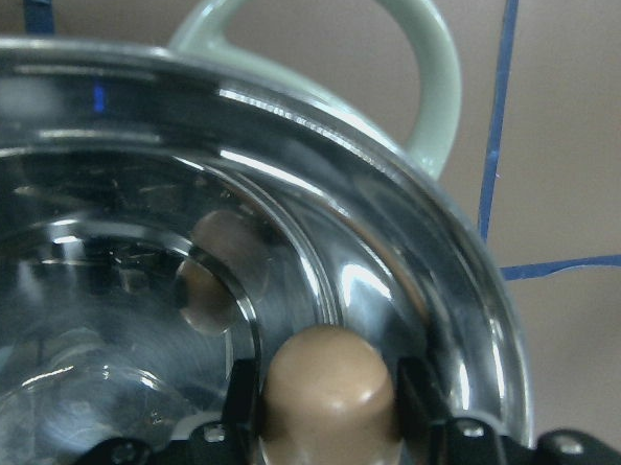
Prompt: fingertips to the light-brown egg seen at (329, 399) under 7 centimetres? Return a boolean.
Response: true

